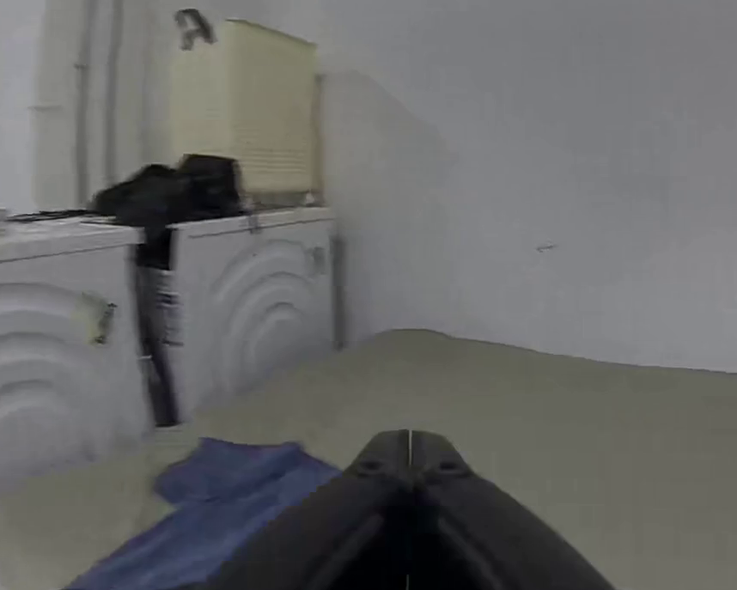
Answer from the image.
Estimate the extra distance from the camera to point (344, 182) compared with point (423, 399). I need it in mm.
535 mm
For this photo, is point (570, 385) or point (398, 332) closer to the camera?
Point (570, 385)
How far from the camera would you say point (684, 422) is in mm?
752 mm
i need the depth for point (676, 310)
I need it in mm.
1041 mm
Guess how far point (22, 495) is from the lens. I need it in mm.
560 mm
